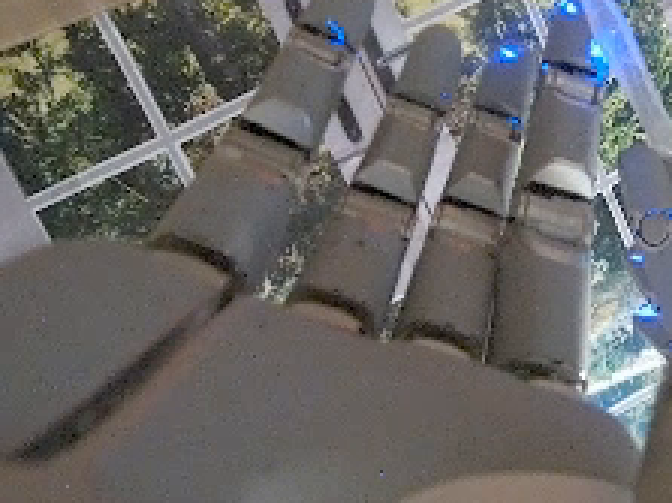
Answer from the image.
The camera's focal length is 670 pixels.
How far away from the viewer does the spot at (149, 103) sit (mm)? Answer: 619 mm
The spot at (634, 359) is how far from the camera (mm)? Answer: 623 mm
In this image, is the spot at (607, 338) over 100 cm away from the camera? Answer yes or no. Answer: No
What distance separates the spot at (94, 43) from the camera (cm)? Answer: 61.3 cm
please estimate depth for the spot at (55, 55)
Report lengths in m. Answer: 0.616 m
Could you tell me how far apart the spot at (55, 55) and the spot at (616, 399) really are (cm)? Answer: 56.0 cm
